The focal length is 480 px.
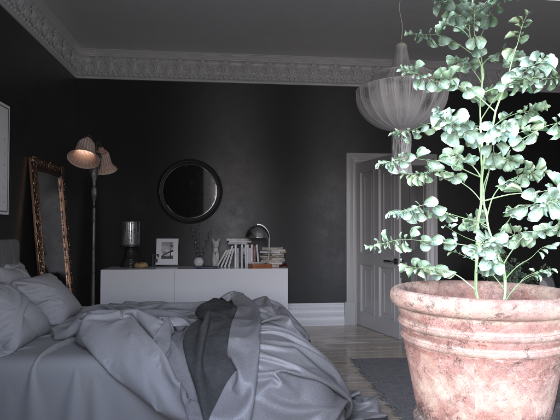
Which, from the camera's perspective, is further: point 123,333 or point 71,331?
point 71,331

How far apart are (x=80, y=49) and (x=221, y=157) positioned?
2.42 m

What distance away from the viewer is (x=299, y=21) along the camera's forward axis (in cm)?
586

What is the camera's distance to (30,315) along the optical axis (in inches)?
135

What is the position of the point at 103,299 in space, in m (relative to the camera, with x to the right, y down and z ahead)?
(-2.24, 1.01, 6.15)

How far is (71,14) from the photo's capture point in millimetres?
5669

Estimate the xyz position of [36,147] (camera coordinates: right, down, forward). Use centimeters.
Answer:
(-274, -81, 546)

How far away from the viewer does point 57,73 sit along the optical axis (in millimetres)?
6117

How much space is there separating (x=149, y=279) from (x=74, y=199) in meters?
1.68

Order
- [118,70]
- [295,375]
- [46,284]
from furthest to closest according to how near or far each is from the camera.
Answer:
1. [118,70]
2. [46,284]
3. [295,375]

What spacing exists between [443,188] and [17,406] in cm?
616

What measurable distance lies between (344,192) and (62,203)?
3842 millimetres

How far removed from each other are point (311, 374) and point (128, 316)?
1384 millimetres

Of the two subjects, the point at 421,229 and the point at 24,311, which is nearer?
the point at 24,311

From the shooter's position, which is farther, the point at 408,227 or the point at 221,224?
the point at 408,227

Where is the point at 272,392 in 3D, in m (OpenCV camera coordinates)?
(-0.04, 1.04, 2.92)

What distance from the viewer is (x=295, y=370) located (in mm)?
3047

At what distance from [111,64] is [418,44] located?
4246mm

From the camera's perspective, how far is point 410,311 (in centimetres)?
99

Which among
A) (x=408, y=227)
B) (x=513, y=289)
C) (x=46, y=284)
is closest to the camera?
(x=513, y=289)

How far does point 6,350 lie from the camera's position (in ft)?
10.2

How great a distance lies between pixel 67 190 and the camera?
21.3 ft

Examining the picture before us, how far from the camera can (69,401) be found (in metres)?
3.01
